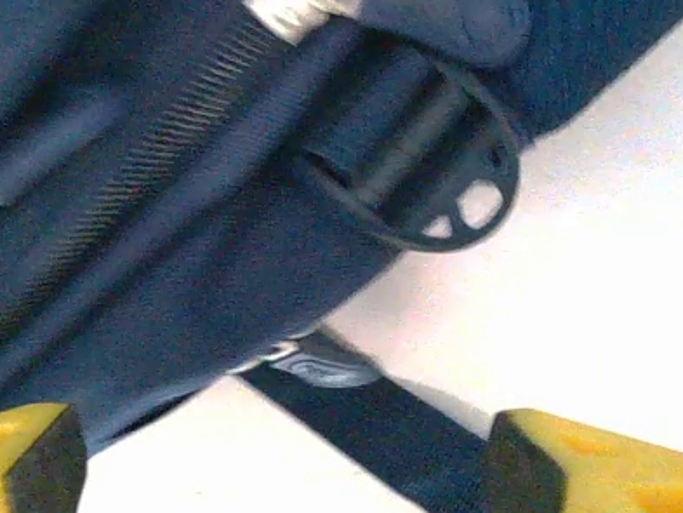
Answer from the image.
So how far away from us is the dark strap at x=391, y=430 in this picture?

18.9 cm

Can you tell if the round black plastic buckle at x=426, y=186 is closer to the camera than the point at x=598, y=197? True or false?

true

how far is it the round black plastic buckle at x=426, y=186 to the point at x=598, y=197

8.7 cm

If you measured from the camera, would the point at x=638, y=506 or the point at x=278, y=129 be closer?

the point at x=638, y=506

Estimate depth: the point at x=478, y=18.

10.9 cm

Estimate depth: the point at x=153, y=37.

10.0 cm

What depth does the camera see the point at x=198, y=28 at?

10.1 cm

